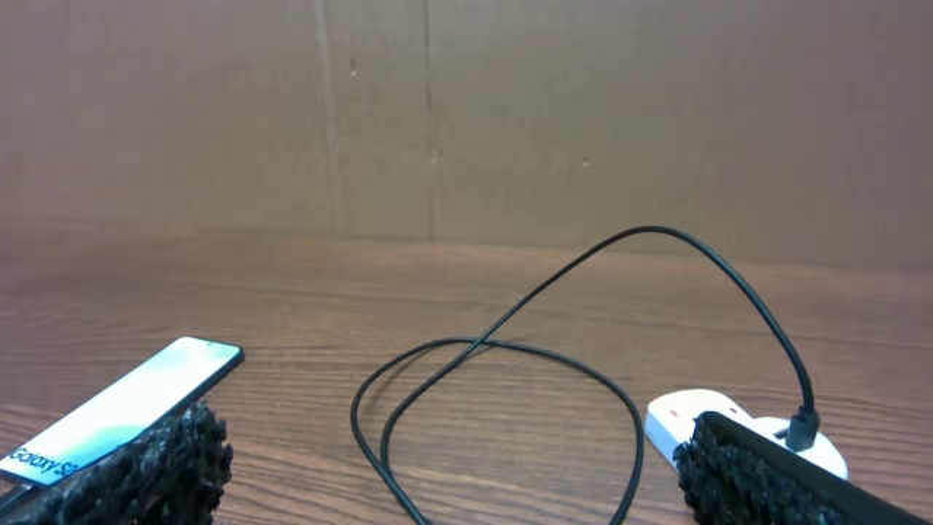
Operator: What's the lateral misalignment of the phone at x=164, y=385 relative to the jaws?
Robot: left by 24.4cm
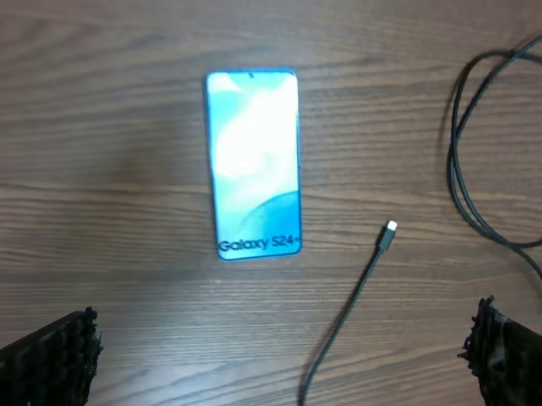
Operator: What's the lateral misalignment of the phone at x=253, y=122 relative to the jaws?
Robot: left by 1.6cm
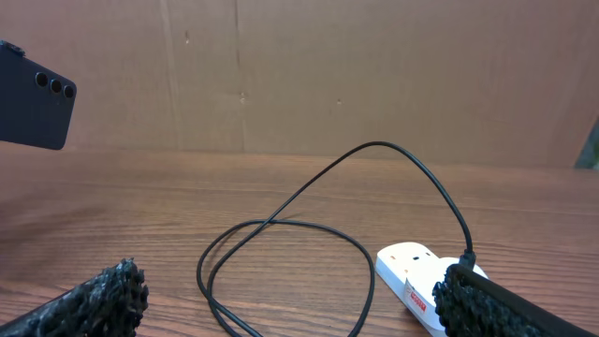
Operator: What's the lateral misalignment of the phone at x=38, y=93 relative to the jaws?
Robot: left by 24.3cm
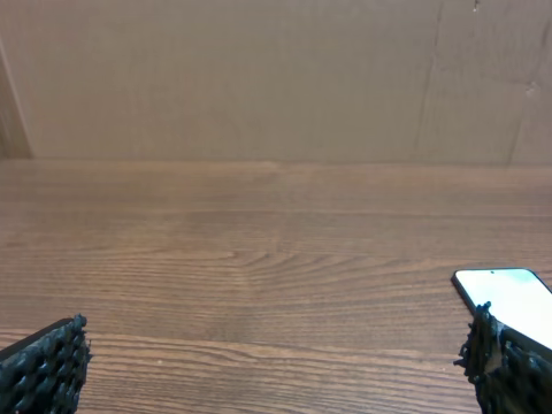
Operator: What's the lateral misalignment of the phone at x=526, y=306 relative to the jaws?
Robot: right by 22.0cm
